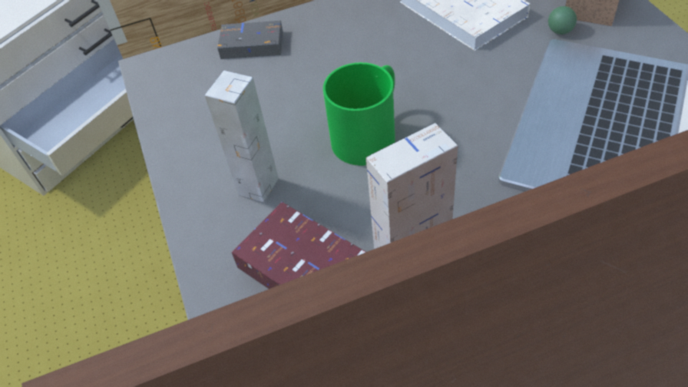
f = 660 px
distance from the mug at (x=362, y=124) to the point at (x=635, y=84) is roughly 0.409 metres
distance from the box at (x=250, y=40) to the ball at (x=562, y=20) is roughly 0.487 metres
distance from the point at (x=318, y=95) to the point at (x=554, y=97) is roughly 0.344 metres
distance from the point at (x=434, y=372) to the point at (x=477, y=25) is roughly 0.770 metres
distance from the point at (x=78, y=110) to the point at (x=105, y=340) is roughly 0.648 metres
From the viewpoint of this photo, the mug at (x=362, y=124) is 0.842 metres away.
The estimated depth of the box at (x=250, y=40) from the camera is 1.060 metres.
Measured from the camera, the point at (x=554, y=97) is 0.940 metres away.
